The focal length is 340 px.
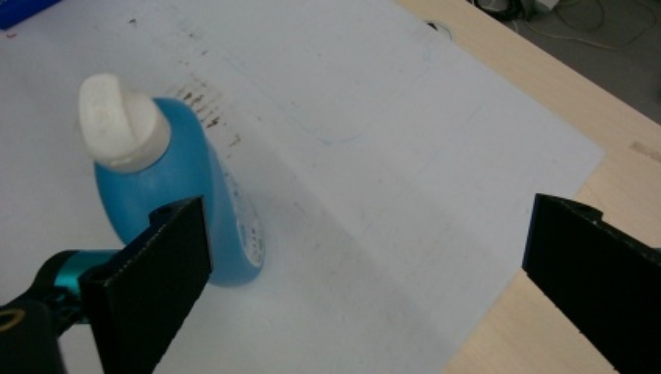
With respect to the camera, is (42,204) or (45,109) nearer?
(42,204)

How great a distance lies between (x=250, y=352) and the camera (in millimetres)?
276

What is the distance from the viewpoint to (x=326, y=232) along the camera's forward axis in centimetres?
31.3

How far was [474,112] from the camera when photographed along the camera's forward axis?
1.191 ft

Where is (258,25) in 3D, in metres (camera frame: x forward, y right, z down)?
(0.403, -0.086, -0.192)

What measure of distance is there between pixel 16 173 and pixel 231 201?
0.274m

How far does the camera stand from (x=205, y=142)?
0.167 m

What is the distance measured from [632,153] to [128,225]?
0.457 metres

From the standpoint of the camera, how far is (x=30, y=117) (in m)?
0.353

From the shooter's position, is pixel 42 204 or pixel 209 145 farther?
pixel 42 204

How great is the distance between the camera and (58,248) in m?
0.305

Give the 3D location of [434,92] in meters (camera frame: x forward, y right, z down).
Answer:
(0.372, 0.114, -0.103)

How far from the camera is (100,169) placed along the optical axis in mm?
147

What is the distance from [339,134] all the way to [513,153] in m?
0.180

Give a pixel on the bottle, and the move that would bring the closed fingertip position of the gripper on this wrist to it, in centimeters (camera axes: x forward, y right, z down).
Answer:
[134, 178], offset (3.2, -9.2, -1.0)

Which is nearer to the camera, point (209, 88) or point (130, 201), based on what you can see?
point (130, 201)

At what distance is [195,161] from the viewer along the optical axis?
158 millimetres

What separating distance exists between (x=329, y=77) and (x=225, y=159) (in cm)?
14.6
